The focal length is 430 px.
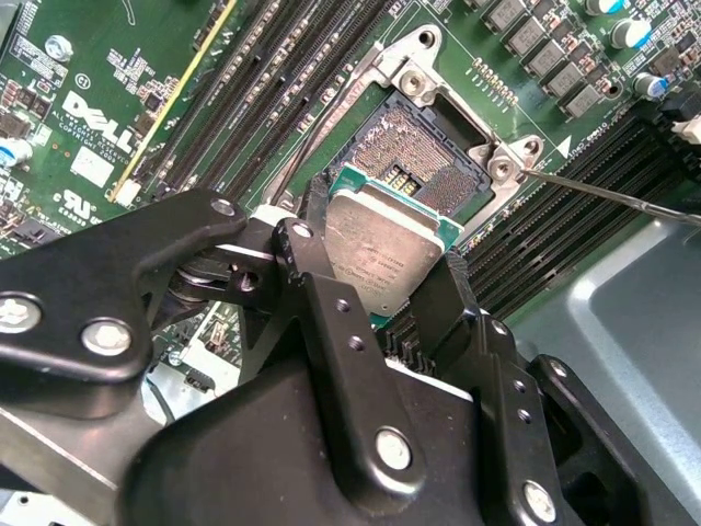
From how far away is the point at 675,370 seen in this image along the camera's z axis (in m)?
0.14

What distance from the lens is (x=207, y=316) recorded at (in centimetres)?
20.3

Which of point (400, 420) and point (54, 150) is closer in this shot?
point (400, 420)

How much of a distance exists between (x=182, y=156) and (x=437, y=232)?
98 millimetres

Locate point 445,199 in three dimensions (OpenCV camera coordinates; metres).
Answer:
(0.038, -0.024, 0.170)

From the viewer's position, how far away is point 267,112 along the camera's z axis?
0.504ft

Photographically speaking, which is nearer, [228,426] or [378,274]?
[228,426]

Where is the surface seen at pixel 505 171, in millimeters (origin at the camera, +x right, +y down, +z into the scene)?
(58, -33, 160)

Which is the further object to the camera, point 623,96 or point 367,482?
point 623,96

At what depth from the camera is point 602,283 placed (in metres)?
0.19

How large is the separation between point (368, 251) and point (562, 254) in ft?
0.31

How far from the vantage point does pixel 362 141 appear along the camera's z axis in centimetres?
15.8

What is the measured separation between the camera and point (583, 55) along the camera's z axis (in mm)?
146

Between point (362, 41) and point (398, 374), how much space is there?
0.11m

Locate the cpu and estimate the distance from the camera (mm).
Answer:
[378,255], 142 mm

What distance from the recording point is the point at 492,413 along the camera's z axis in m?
0.08

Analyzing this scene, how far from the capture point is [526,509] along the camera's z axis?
6.3 centimetres

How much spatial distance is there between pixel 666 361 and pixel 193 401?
0.714ft
